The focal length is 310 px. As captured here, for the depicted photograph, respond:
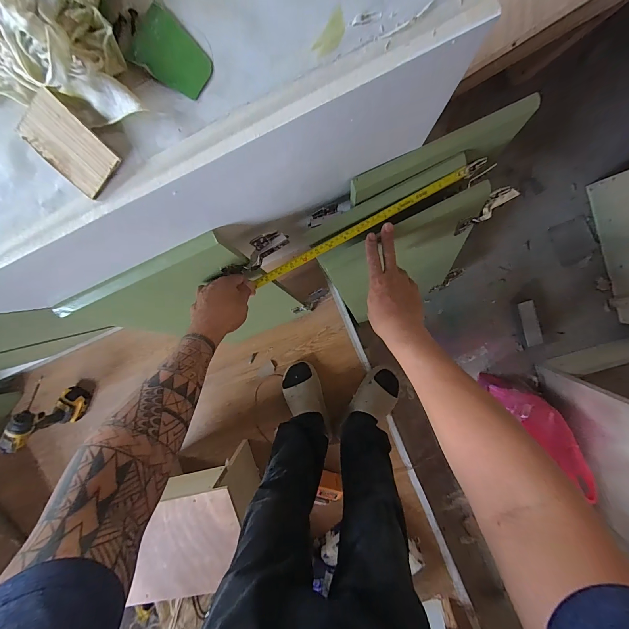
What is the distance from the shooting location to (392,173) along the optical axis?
0.491m

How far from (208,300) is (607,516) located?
1.317m

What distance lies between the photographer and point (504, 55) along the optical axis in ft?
2.390

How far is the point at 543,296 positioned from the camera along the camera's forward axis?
1078 mm

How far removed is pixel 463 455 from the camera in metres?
0.313

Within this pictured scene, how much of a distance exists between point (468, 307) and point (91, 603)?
1.111m

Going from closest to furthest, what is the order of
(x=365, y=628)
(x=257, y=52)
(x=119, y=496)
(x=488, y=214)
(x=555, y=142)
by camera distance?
(x=257, y=52) < (x=119, y=496) < (x=365, y=628) < (x=488, y=214) < (x=555, y=142)

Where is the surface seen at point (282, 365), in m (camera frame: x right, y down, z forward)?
(-0.112, 0.175, 1.066)

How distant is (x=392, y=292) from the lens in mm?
464

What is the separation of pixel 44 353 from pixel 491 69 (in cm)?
156.8

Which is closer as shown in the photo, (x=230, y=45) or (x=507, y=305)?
(x=230, y=45)

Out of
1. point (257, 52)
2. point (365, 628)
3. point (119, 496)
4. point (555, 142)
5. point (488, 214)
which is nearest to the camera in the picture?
point (257, 52)

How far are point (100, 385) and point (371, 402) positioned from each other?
1027 mm

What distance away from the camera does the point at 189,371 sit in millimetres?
382

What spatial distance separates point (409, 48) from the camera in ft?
0.766

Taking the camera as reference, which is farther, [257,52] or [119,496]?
[119,496]

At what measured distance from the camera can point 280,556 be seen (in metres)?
0.523

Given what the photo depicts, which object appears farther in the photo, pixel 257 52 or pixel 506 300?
pixel 506 300

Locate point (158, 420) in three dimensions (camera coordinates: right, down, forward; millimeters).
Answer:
(-169, 114, 332)

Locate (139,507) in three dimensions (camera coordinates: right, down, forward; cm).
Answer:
(-17.0, 18.7, 29.9)

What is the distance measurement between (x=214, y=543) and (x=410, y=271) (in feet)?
3.329

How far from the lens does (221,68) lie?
249mm

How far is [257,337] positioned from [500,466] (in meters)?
0.864
